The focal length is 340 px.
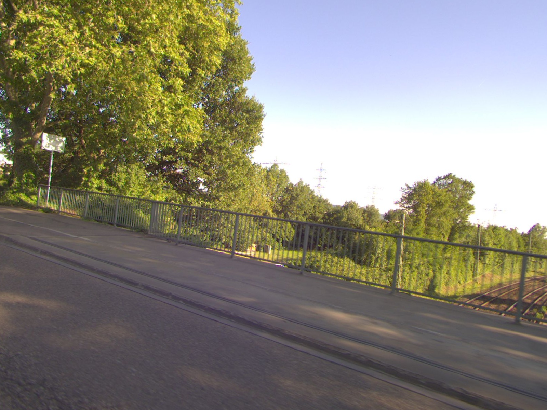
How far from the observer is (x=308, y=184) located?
67.8m

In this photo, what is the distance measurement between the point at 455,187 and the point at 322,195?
2511 centimetres

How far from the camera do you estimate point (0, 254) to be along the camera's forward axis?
22.5ft

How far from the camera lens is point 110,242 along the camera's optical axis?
945 centimetres

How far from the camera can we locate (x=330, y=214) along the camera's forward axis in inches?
2743

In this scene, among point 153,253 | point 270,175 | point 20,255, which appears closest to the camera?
point 20,255

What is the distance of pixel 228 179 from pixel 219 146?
2.76 meters

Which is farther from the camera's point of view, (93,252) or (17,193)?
(17,193)

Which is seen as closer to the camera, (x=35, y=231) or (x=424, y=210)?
(x=35, y=231)

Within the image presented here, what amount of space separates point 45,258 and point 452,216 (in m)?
60.3

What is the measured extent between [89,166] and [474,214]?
67.6m

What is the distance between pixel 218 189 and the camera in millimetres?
27233

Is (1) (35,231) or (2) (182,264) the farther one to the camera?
(1) (35,231)

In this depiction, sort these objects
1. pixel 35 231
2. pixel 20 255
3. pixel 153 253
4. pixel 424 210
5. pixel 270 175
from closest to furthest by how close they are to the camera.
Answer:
pixel 20 255 → pixel 153 253 → pixel 35 231 → pixel 424 210 → pixel 270 175

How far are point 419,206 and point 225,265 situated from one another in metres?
51.0

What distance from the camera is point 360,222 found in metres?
79.5

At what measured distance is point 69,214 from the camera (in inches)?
632

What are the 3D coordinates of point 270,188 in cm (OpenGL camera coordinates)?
(-55, 291, -6126)

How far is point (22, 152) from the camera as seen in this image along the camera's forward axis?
17.5 metres

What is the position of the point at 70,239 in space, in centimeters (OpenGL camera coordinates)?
(-557, -92, -912)

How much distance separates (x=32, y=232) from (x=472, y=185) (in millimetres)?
67077

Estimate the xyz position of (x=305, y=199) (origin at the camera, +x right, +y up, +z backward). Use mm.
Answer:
(5857, 1033, -63105)

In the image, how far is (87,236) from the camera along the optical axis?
394 inches
